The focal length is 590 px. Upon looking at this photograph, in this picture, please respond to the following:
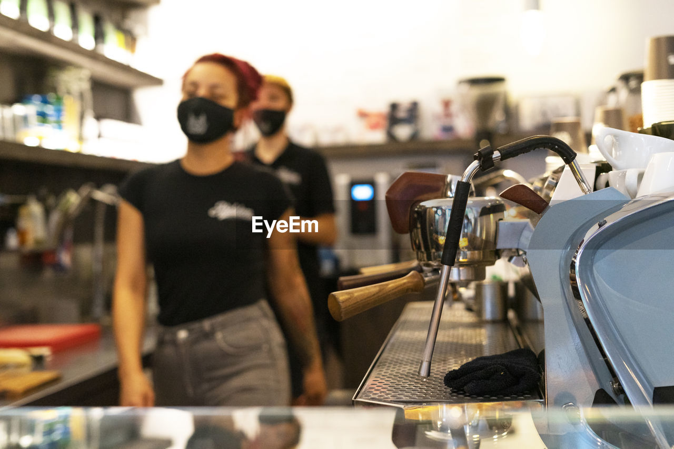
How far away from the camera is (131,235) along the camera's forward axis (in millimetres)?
1329

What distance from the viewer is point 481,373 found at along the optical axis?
55 centimetres

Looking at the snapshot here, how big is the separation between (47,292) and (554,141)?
7.68 ft

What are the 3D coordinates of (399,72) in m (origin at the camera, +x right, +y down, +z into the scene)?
(0.34, -0.83, 3.21)

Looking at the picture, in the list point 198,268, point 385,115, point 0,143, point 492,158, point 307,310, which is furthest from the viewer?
point 385,115

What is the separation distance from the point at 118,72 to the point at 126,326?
177 centimetres

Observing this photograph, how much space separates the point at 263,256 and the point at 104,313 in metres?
1.91

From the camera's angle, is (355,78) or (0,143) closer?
(0,143)

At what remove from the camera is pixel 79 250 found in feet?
8.70

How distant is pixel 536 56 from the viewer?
3031mm

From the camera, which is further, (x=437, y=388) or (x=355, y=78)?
(x=355, y=78)

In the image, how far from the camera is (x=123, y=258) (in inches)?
52.8

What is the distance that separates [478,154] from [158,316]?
0.99 meters

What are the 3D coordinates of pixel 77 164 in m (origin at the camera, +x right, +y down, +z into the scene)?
(-1.05, -0.24, 2.38)

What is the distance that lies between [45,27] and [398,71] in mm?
1754

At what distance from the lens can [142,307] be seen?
1374 mm

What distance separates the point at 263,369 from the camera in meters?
1.31

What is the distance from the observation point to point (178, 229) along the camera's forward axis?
4.19 ft

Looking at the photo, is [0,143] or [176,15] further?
[176,15]

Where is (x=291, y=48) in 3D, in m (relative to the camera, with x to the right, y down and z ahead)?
(-0.25, -0.98, 3.26)

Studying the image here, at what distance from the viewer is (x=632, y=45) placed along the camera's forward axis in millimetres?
2949

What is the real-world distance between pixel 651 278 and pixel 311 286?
1.48 m

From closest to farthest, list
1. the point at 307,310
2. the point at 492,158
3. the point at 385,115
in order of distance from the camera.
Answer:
the point at 492,158
the point at 307,310
the point at 385,115
